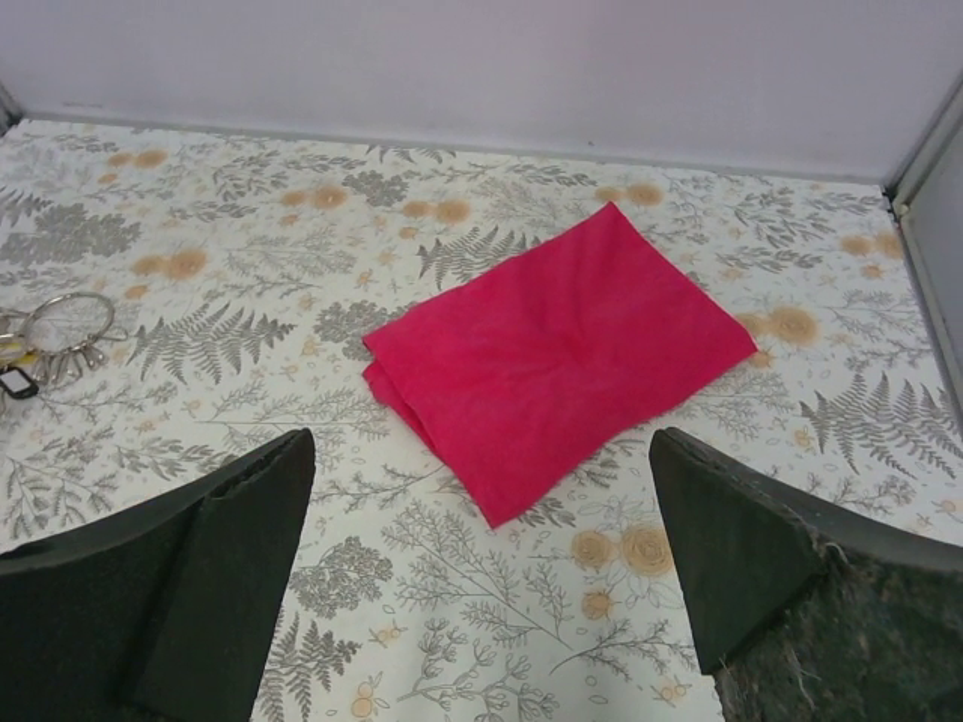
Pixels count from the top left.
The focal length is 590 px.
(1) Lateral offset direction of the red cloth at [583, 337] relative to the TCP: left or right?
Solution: right
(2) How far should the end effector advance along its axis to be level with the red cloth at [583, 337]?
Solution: Looks like 27.1 cm.
